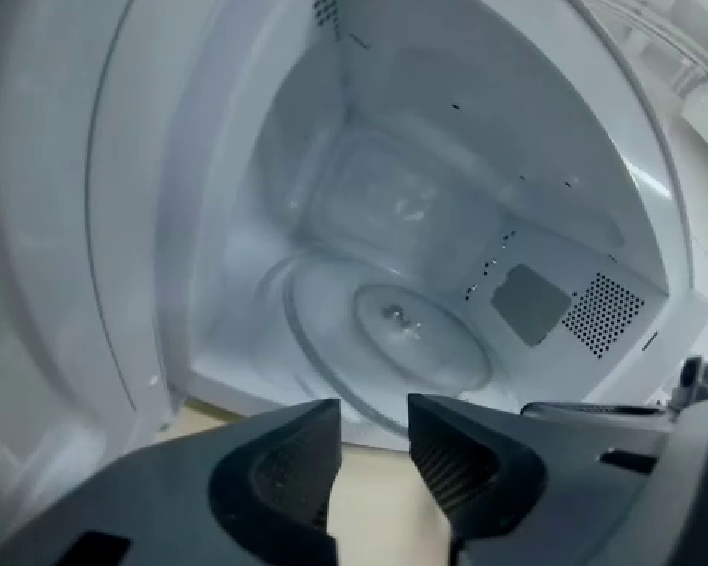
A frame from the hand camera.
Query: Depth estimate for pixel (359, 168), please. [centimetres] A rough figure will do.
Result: 28 centimetres
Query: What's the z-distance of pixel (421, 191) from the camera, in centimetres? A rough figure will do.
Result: 29 centimetres
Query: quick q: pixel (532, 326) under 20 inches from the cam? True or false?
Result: true
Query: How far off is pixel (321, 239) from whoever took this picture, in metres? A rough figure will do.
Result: 0.32 metres
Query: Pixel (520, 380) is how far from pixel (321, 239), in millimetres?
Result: 315 millimetres
